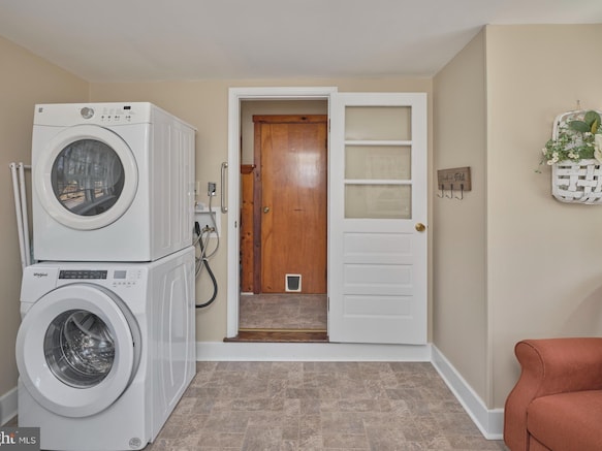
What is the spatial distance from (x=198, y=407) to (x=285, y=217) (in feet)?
8.54

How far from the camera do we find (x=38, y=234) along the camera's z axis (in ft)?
6.30

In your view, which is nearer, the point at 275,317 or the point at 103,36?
the point at 103,36

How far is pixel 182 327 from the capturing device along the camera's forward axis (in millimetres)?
2377

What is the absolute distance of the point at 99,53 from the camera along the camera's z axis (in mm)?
2371

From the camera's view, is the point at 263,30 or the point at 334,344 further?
the point at 334,344

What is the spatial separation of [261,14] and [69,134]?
46.2 inches

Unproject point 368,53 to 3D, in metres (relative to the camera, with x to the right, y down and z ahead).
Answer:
(0.44, -1.13, 2.39)

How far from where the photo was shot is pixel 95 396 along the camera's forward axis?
1.77 m

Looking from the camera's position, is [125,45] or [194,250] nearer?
[125,45]

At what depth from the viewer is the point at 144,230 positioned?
74.5 inches

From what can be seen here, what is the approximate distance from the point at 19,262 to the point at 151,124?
1.25 m

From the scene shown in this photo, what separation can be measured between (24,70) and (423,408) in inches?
127

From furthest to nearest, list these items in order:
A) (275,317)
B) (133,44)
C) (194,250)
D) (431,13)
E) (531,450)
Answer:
(275,317) → (194,250) → (133,44) → (431,13) → (531,450)

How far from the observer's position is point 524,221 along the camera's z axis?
6.59ft

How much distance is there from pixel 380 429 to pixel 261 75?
253 centimetres

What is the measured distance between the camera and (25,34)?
6.84 feet

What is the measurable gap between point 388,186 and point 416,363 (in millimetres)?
1412

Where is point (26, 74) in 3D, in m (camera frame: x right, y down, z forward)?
(-1.72, -0.94, 2.27)

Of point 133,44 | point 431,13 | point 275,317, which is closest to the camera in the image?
point 431,13

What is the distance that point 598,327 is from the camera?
2009mm

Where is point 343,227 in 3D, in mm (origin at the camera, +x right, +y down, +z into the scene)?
(330, 16, 2861)

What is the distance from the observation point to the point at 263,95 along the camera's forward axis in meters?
2.90
